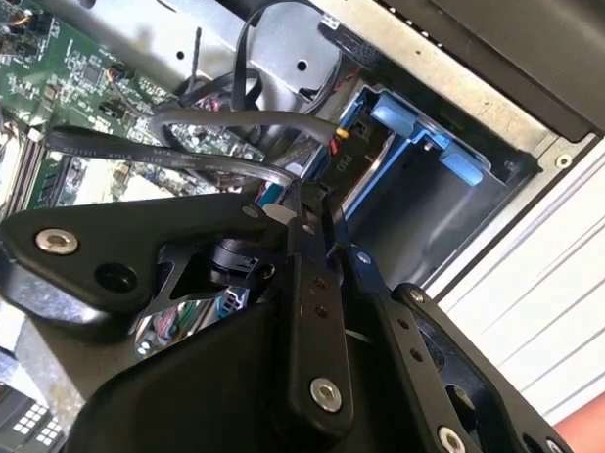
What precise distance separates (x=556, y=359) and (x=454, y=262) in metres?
0.294

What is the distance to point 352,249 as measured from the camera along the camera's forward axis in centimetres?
12.4

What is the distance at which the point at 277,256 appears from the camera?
108 millimetres

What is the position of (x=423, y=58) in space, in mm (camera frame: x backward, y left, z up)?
(-123, -38, 54)

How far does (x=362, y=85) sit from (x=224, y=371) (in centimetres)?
11.3

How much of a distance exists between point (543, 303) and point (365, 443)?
1.112 feet

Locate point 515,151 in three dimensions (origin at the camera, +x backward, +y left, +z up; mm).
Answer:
(-136, -75, 27)

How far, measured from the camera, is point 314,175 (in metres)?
0.161

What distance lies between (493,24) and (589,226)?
10.31 inches

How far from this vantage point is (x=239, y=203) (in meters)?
0.111

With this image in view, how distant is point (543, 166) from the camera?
0.132m

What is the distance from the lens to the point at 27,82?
0.293 metres

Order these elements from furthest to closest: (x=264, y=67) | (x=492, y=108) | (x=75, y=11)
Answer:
(x=75, y=11)
(x=264, y=67)
(x=492, y=108)

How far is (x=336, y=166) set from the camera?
0.499ft

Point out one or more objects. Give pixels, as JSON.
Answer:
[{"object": "flat dark cable", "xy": [164, 152]}]

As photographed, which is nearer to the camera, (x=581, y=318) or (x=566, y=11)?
(x=566, y=11)

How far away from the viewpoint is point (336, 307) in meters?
0.086

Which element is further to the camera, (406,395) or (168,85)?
(168,85)
